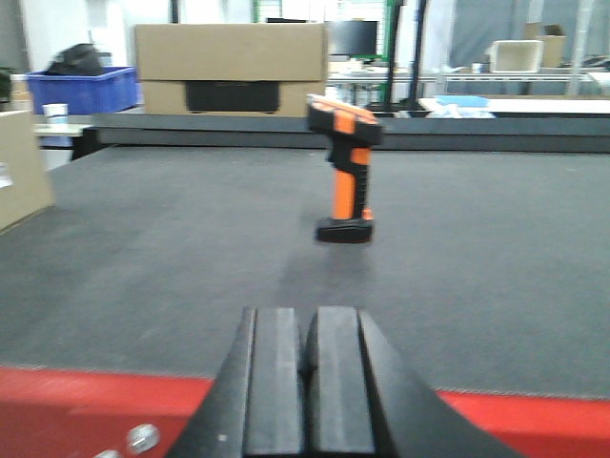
please estimate depth for the scanner gun @ [346, 169]
Tell me briefly.
=> Its depth is about 55.4 cm.
please estimate depth for pixel [570, 352]
Tell me briefly.
=> Its depth is about 38.8 cm.
please estimate depth for pixel [81, 93]
Tell me briefly.
=> Its depth is about 184.9 cm.
please estimate depth for pixel [51, 304]
Tell me briefly.
=> Its depth is about 46.3 cm.
please estimate depth for pixel [176, 103]
Tell me briefly.
=> Its depth is about 118.5 cm.
